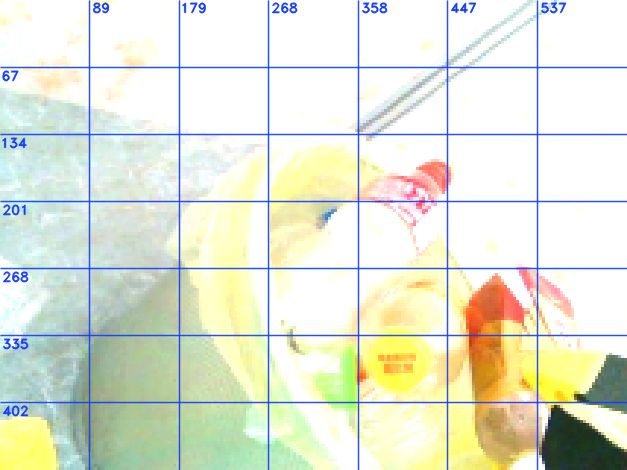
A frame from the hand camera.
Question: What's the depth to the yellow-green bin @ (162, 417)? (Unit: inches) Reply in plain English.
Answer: Roughly 12.7 inches.

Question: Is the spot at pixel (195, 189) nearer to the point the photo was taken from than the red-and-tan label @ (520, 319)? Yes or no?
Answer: no

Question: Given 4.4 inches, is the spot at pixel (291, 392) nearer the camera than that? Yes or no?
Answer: no

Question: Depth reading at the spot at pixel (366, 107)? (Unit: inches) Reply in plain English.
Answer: I'd say 32.6 inches.

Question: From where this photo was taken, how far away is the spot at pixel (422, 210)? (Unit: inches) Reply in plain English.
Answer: Around 13.2 inches.

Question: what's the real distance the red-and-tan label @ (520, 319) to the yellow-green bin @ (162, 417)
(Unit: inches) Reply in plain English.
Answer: Around 9.3 inches, point to point.

